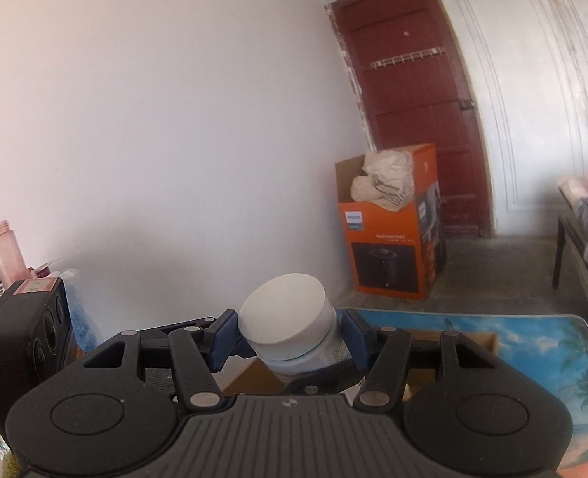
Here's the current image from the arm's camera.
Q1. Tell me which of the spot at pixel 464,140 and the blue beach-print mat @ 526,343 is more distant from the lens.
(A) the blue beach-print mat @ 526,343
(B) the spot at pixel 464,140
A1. (B)

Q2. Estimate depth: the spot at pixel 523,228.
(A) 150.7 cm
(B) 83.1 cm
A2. (A)

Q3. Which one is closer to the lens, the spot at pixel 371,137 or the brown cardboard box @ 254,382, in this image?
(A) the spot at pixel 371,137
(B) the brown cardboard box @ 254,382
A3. (B)

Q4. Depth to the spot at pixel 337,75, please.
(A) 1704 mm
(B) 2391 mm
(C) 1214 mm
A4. (A)

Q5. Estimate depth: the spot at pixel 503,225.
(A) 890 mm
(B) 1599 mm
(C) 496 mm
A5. (B)

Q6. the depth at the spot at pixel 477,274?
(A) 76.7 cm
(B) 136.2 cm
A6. (B)

